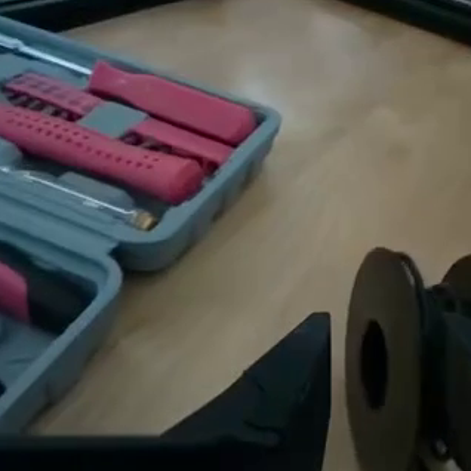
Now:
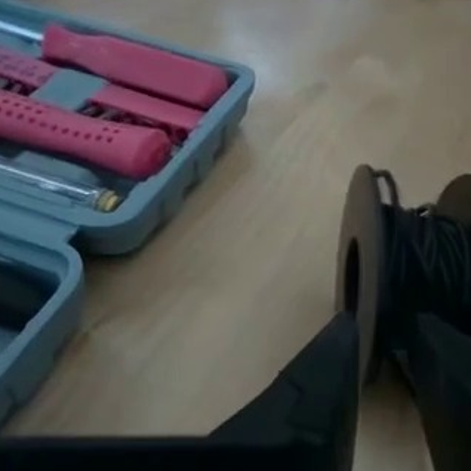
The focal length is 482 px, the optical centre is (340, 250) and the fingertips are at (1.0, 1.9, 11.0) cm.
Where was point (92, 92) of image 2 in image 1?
[133, 123]
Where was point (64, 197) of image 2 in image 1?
[106, 215]
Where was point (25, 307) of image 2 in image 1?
[65, 312]
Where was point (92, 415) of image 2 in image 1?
[117, 418]
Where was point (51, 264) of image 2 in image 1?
[91, 274]
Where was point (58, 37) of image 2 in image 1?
[106, 74]
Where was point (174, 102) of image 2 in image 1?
[207, 138]
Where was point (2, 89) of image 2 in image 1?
[51, 115]
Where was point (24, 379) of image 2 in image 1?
[61, 379]
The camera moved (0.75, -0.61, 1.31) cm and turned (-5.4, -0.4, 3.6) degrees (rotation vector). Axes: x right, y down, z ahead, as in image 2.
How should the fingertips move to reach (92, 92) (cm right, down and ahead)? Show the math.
In image 1: (133, 123)
Lens distortion: small
With the camera's turn undone = (133, 123) rotated by (5.4, 0.4, -3.6) degrees = (122, 87)
Parallax in x = 122 - 92 = 30 px
Pixels from centre = 122 - 340 = -218 px
Depth = (focal length * move right - pixels from centre * move ahead) / parallax = (482 * 0.75 - (-218) * 1.31) / 30 = (361.5 - (-285.58)) / 30 = 647.08 / 30 = 21.6 cm
Right of the camera ≈ -11.3 cm
Down from the camera ≈ -7.2 cm
Offset = (right, down, depth) - fingertips = (-11.3, -7.2, 21.6) - (1.0, 1.9, 11.0) = (-12.3, -9.1, 10.6) cm
Between the fingers? no
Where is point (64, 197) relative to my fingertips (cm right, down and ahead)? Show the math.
In image 1: (106, 215)
Lens distortion: small
With the camera's turn undone = (106, 215) rotated by (5.4, 0.4, -3.6) degrees = (105, 184)
Parallax in x = 105 - 64 = 41 px
Pixels from centre = 105 - 340 = -235 px
Depth = (focal length * move right - pixels from centre * move ahead) / parallax = (482 * 0.75 - (-235) * 1.31) / 41 = (361.5 - (-307.85)) / 41 = 669.35 / 41 = 16.3 cm
Right of the camera = (x - centre x) * depth / focal length = (64 - 340) * 16.3 / 482 = -9.3 cm
Down from the camera = (y - centre y) * depth / focal length = (197 - 250) * 16.3 / 482 = -1.8 cm
Offset = (right, down, depth) - fingertips = (-9.3, -1.8, 16.3) - (1.0, 1.9, 11.0) = (-10.3, -3.7, 5.3) cm
Between the fingers? no
